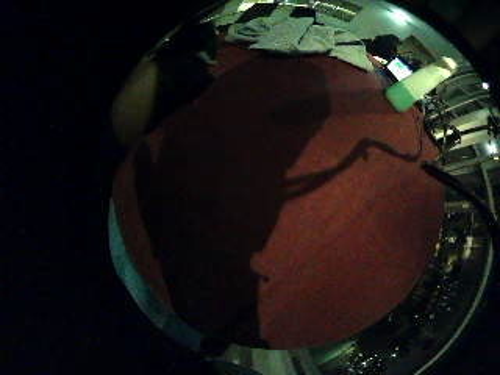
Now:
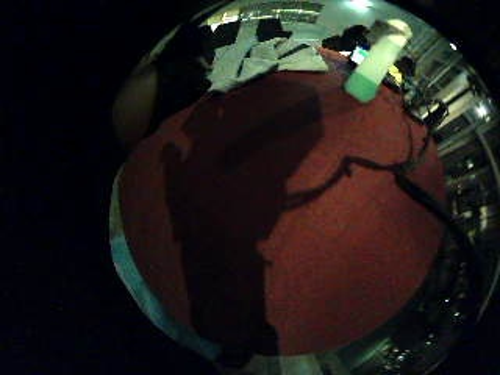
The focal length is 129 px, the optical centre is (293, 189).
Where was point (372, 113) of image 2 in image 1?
[401, 122]
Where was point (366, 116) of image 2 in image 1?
[396, 123]
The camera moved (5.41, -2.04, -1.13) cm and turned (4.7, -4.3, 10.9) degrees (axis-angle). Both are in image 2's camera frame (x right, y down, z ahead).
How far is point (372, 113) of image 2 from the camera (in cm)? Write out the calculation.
In image 1: (401, 122)
Lens distortion: too large to triangulate
Depth ≈ 17.6 cm
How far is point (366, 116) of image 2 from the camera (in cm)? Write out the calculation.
In image 1: (396, 123)
Lens distortion: too large to triangulate
Depth ≈ 17.4 cm
